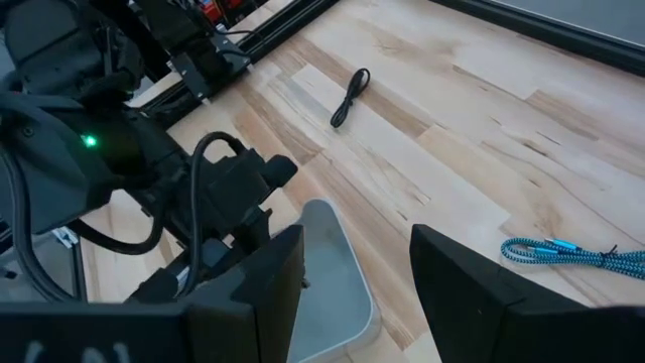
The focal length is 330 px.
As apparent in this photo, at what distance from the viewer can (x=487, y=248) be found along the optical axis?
1.098ft

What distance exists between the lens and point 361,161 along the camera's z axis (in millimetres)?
448

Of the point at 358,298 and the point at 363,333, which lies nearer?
the point at 363,333

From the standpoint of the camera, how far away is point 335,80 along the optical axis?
55.6cm

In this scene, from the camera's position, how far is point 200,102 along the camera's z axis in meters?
0.661

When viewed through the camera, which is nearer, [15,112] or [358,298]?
[15,112]

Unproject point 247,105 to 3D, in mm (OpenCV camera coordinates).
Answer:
(-147, -144, 604)

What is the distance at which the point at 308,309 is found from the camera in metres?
0.362

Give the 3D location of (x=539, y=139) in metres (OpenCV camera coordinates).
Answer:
(0.248, -0.050, 0.376)

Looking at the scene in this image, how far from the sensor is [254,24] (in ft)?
2.468

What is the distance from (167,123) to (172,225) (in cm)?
47.3

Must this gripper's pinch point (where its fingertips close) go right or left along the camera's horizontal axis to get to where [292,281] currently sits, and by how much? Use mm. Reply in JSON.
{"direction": "left", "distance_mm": 19}

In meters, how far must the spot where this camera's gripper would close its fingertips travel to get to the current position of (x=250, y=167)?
0.157

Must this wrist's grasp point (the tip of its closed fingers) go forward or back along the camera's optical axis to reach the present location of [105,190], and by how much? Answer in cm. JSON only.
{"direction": "forward", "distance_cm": 8.1}

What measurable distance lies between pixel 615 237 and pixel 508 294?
33.7 cm

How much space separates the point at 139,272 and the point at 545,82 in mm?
624

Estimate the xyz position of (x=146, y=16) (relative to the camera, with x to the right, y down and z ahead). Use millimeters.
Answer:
(-280, -258, 500)

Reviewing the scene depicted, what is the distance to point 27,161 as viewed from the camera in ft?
0.584

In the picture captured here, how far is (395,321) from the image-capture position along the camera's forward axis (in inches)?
12.97

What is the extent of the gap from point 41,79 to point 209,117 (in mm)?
424

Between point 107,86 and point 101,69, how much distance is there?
0.64 inches

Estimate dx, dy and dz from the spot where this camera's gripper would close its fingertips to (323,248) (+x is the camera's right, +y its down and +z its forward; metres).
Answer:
(-0.015, 0.061, 0.286)

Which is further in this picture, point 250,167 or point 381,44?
point 381,44

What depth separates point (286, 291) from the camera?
78mm

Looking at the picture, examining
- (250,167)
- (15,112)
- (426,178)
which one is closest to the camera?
(15,112)

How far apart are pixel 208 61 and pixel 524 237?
586mm

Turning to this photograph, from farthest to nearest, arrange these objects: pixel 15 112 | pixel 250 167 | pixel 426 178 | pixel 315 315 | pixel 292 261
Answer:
pixel 426 178, pixel 315 315, pixel 250 167, pixel 15 112, pixel 292 261
